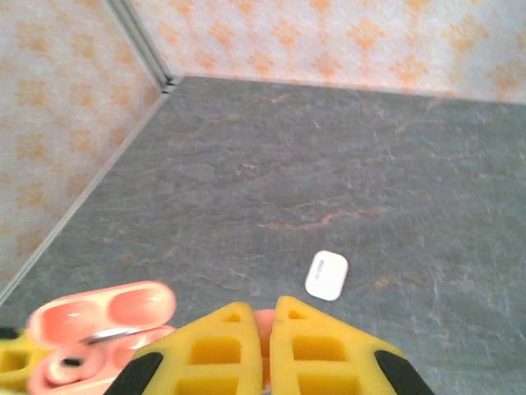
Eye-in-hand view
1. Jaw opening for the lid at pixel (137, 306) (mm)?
19 mm
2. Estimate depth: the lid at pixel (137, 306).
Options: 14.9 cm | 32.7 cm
14.9 cm
